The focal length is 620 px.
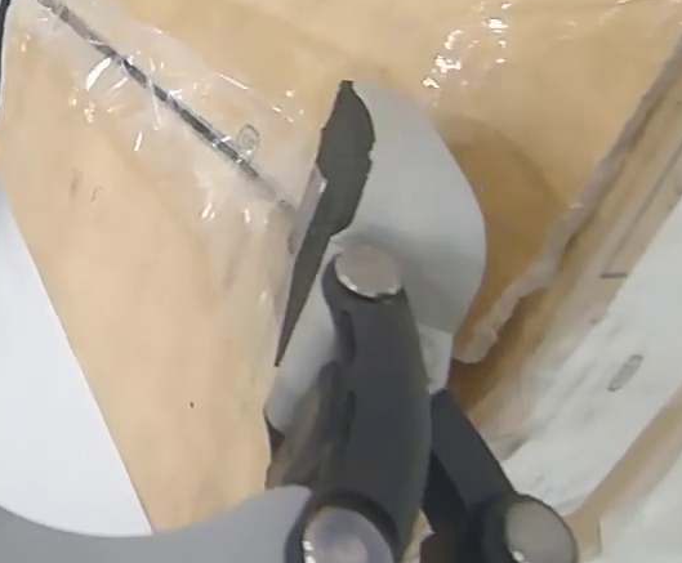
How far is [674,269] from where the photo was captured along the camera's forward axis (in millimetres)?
137

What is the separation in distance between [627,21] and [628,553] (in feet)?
0.77

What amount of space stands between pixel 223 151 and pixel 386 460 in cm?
9.9

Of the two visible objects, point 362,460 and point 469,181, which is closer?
point 362,460

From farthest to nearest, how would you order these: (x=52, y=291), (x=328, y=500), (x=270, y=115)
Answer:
(x=52, y=291) > (x=270, y=115) > (x=328, y=500)

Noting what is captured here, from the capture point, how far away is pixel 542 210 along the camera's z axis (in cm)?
10.5

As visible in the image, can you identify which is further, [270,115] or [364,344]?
[270,115]

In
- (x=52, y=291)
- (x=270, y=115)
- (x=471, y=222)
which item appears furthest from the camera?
(x=52, y=291)

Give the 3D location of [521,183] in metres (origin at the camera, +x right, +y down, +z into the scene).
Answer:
(0.027, -0.015, 0.107)

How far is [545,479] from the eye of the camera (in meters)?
0.17

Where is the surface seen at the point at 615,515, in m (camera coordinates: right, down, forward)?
(0.094, 0.082, 0.279)

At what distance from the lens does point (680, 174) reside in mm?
113

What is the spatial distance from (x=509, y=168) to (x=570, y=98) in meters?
0.01

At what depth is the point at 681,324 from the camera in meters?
0.16

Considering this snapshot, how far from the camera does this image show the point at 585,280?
116 millimetres

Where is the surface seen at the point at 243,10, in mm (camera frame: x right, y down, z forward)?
(-22, -66, 147)

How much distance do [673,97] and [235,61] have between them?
91mm

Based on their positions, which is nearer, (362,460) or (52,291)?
(362,460)

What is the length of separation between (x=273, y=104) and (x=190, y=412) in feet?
0.30

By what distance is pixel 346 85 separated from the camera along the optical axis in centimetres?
11.6

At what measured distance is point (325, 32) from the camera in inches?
5.06

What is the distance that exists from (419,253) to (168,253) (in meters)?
0.11

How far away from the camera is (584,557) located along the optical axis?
0.930ft
